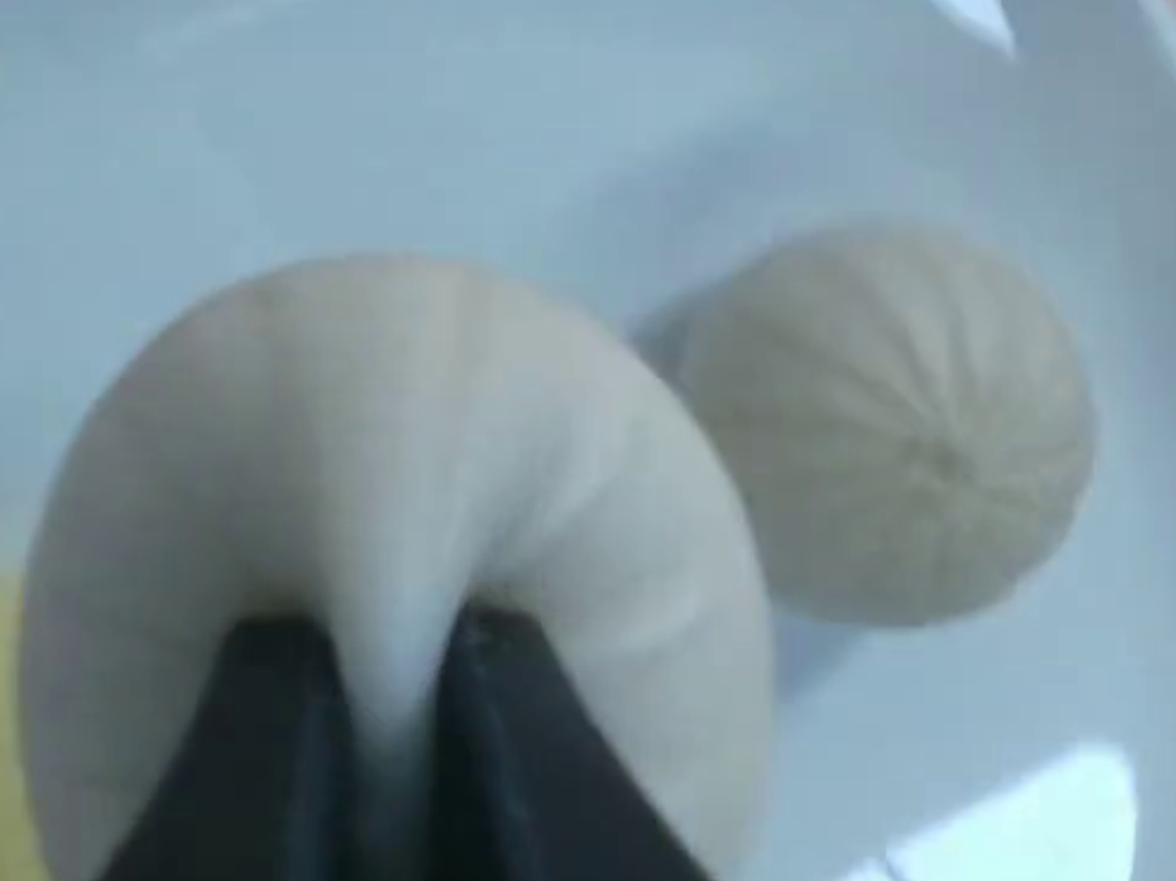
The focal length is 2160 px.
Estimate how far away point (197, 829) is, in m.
0.091
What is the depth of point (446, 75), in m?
0.278
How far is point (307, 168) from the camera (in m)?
0.275
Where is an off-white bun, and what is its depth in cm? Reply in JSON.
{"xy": [384, 446], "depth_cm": 10.5}
